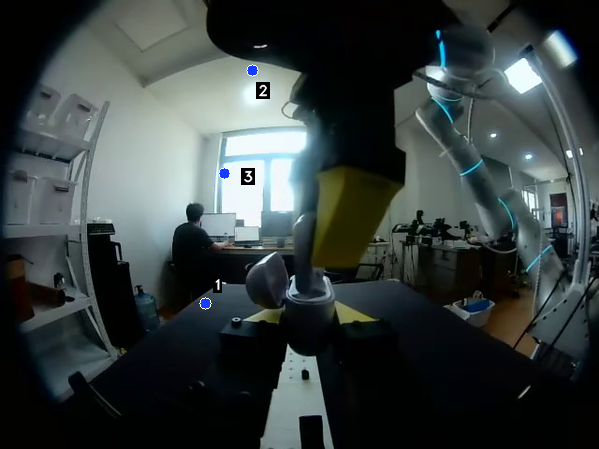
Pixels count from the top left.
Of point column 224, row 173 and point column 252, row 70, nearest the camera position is point column 252, row 70.
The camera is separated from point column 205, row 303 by 0.48 meters.
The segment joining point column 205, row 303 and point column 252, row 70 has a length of 2.17 meters.
